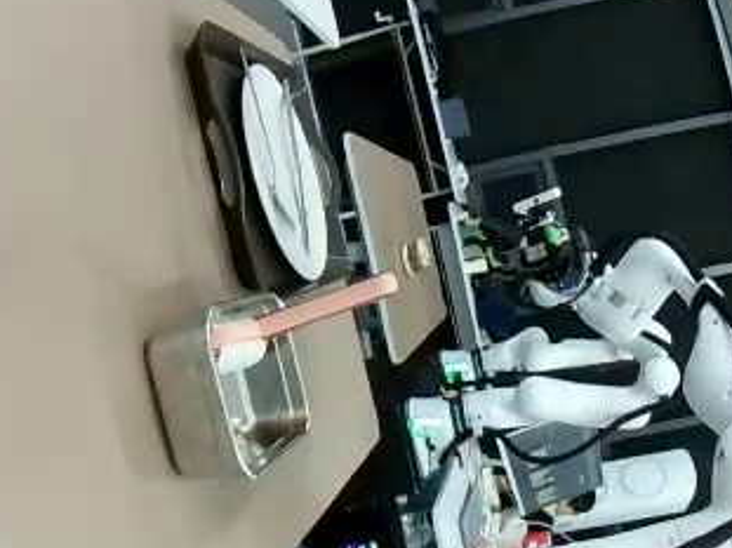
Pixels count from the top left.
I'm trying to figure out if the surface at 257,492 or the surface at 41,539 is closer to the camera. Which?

the surface at 41,539

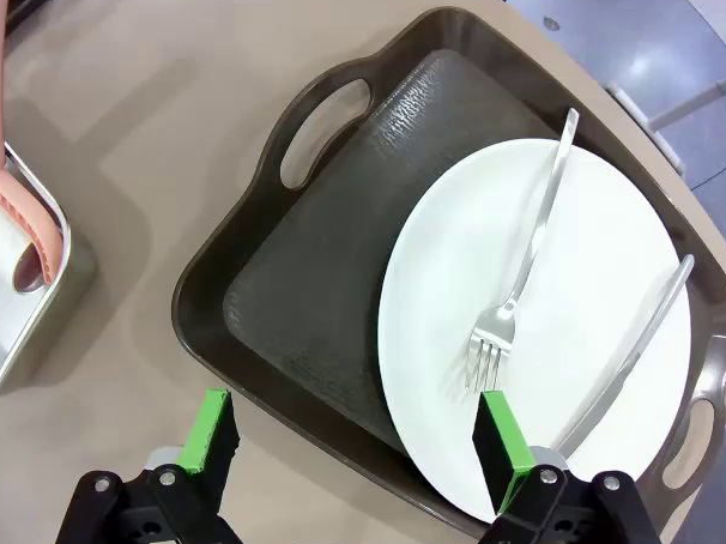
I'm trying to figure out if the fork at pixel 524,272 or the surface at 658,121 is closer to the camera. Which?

the fork at pixel 524,272

